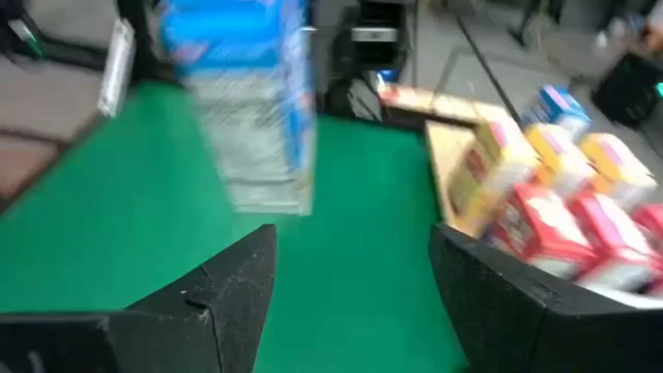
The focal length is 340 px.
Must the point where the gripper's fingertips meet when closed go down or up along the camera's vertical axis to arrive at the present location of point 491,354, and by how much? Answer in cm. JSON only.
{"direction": "down", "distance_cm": 2.0}

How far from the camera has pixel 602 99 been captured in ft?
9.288

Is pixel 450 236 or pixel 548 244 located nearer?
pixel 450 236

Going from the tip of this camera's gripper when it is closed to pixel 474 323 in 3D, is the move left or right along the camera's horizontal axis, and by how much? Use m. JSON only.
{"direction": "right", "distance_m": 0.025}

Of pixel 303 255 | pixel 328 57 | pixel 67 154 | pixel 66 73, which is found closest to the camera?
pixel 328 57

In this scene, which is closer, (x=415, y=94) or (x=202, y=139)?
(x=202, y=139)

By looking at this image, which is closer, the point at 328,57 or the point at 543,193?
the point at 328,57

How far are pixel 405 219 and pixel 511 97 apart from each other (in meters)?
2.650

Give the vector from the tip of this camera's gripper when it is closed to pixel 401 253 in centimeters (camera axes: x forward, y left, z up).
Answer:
(32.3, -8.2, -7.2)

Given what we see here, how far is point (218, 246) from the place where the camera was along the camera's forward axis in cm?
39.4

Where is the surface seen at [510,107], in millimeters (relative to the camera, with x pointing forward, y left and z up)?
(2563, -1387, 581)

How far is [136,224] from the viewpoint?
396mm

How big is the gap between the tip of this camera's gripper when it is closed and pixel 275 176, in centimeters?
7.7

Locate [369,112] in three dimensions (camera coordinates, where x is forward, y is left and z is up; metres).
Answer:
(0.632, -0.075, 0.132)

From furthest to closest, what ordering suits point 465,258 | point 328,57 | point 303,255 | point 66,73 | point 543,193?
point 66,73 > point 303,255 > point 543,193 > point 328,57 > point 465,258

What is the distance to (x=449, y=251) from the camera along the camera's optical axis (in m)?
0.091

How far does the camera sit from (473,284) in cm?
8.0

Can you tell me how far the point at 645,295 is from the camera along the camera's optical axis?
0.303 metres

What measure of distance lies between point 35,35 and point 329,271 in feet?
2.313

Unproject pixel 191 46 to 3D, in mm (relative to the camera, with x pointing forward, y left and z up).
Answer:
(132, 54, 54)

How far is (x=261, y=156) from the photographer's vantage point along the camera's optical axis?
0.539 ft

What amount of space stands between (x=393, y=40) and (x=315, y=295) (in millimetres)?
267

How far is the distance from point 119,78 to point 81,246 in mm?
313

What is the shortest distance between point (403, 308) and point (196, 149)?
0.364 m

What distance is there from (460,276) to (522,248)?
24.2 centimetres

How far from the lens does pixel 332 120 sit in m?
0.621

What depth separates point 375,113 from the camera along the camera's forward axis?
634 mm
